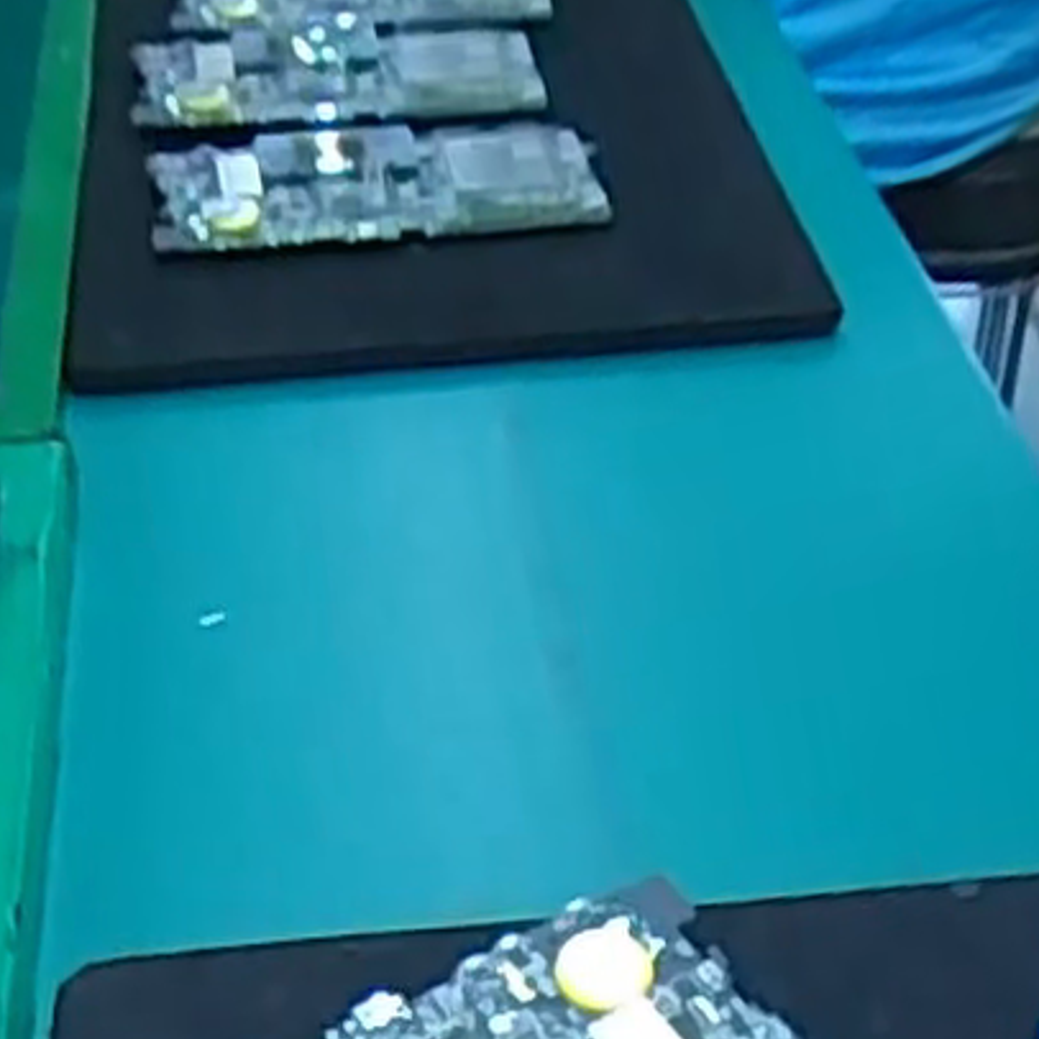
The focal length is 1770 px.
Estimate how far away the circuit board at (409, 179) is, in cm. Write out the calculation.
Edges: (154, 199), (595, 173)
Physical span ≈ 15.6 cm
Apparent span = sqrt((595 - 154)^2 + (199 - 173)^2) = 442 px
Distance = focal length * physical span / apparent span = 1770 * 15.6 / 442 = 62.5 cm
